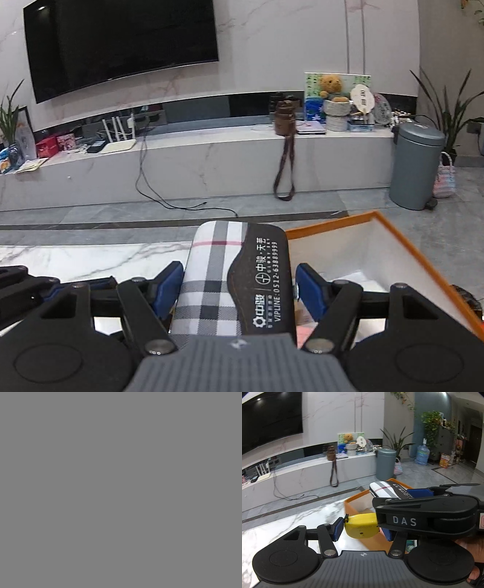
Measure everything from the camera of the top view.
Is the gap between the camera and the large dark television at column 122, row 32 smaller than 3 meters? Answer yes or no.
yes
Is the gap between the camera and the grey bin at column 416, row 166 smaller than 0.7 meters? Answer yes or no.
no
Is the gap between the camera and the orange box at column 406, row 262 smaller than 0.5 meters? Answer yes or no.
yes
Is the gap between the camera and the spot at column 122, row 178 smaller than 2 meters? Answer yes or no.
yes
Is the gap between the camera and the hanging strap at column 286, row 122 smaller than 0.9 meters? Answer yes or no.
no
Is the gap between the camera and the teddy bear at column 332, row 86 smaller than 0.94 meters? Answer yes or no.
no
